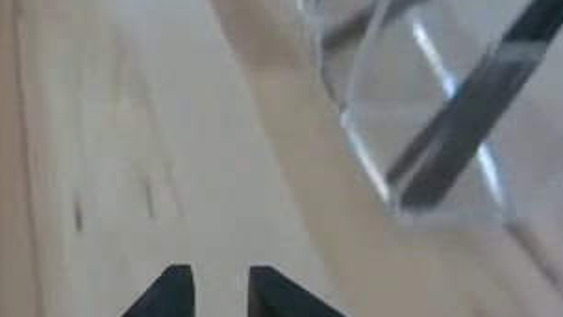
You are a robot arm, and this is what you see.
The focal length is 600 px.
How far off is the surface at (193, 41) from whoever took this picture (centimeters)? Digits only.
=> 28.7
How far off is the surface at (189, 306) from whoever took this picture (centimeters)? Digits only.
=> 8.5
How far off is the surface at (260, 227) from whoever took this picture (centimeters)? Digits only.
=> 21.9
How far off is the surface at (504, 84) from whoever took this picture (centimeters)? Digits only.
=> 22.1
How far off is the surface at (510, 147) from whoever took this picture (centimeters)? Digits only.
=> 27.9
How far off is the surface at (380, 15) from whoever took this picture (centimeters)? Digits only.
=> 31.7
